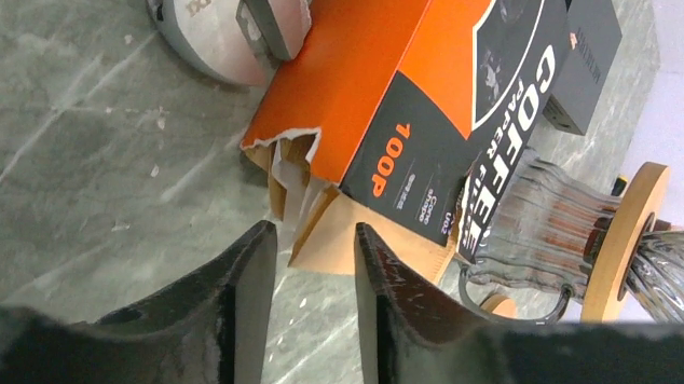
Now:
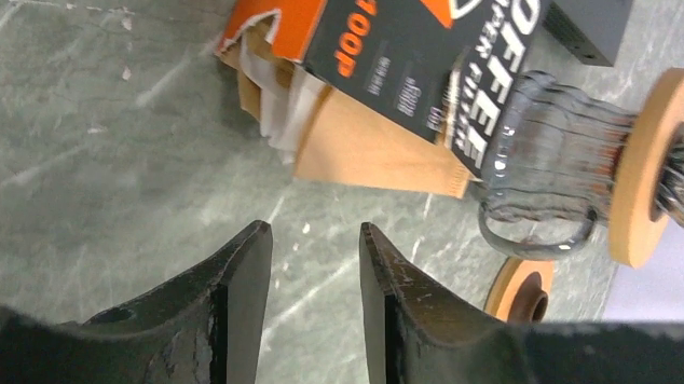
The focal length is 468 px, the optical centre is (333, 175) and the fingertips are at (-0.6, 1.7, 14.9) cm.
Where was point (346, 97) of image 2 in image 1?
[376, 215]
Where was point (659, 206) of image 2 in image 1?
[626, 287]
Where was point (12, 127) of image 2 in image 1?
[38, 232]
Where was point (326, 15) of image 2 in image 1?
[367, 142]
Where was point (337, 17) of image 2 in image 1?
[377, 144]
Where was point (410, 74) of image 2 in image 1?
[431, 186]
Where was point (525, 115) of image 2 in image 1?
[510, 190]
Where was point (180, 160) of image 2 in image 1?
[195, 249]
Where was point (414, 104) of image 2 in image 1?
[430, 212]
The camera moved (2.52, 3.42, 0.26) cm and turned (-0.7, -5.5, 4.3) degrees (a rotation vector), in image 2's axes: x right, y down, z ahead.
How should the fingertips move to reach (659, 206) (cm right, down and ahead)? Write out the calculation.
Match in image 1: (626, 287)
Lens distortion: small
Corrected for the turn = (626, 287) rotated by (0.7, 5.5, -4.3) degrees = (700, 263)
Parallax in y = 263 - 206 = 57 px
Pixels from centre = 263 - 175 = 88 px
Depth = (focal length * move down - pixels from centre * move ahead) / parallax = (468 * 3.42 - 88 * 0.26) / 57 = (1600.56 - 22.88) / 57 = 1577.68 / 57 = 27.7 cm
Right of the camera: about 19.6 cm
Down from the camera: about 1.9 cm
Offset = (right, down, depth) - fingertips = (19.6, 1.9, 27.7) - (-0.6, 1.7, 14.9) = (20.2, 0.2, 12.8) cm
If I closed now, would that point be between the fingertips? no
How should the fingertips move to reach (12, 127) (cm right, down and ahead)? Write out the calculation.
Match in image 1: (38, 232)
Lens distortion: small
Corrected for the turn = (38, 232) rotated by (0.7, 5.5, -4.3) degrees = (102, 243)
Parallax in y = 243 - 127 = 116 px
Pixels from centre = 243 - 175 = 68 px
Depth = (focal length * move down - pixels from centre * move ahead) / parallax = (468 * 3.42 - 68 * 0.26) / 116 = (1600.56 - 17.68) / 116 = 1582.88 / 116 = 13.6 cm
Right of the camera: about -9.5 cm
Down from the camera: about -1.4 cm
Offset = (right, down, depth) - fingertips = (-9.5, -1.4, 13.6) - (-0.6, 1.7, 14.9) = (-8.9, -3.1, -1.3) cm
If I closed now, would that point be between the fingertips? no
